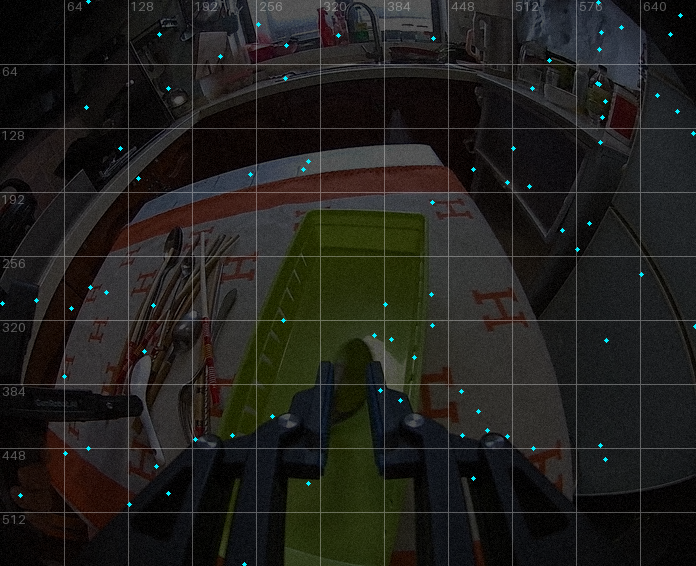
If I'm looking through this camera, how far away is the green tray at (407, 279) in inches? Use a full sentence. Along the camera's viewing axis, the green tray at (407, 279) is 9.7 inches out.
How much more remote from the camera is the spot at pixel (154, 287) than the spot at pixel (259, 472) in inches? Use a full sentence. The depth gap between the spot at pixel (259, 472) and the farther spot at pixel (154, 287) is 9.0 inches.
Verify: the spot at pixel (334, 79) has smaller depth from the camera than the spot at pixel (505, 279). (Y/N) N
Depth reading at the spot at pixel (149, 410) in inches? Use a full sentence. The spot at pixel (149, 410) appears at a camera distance of 7.7 inches.
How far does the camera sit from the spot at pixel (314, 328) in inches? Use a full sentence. The photo places the spot at pixel (314, 328) at a depth of 9.0 inches.
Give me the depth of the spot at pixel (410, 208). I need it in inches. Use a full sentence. The estimated depth of the spot at pixel (410, 208) from the camera is 12.3 inches.
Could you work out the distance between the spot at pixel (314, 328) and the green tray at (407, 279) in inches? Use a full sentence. The 3D distance between the spot at pixel (314, 328) and the green tray at (407, 279) comes to 3.8 inches.
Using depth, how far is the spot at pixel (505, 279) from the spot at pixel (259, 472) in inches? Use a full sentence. Going straight from the spot at pixel (505, 279) to the spot at pixel (259, 472) covers 10.3 inches.
